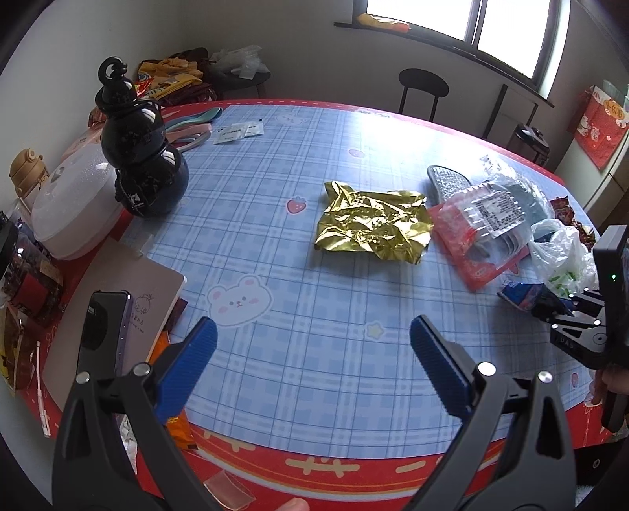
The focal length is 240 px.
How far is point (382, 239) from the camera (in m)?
0.260
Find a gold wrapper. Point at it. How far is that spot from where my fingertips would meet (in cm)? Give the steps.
Where the fingertips would meet: at (314, 315), depth ≈ 13.1 cm
Gold wrapper: at (392, 224), depth ≈ 26.7 cm
Ahead = object depth − fingertip depth = 26.7 − 13.1 = 13.6 cm
Right of the fingertips ≈ 8.9 cm
Down from the fingertips ≈ -6.7 cm
Total distance = √(ahead² + right² + down²) = √(13.6² + 8.9² + (-6.7)²) = 17.6 cm
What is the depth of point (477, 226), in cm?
23.1
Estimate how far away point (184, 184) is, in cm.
28.8
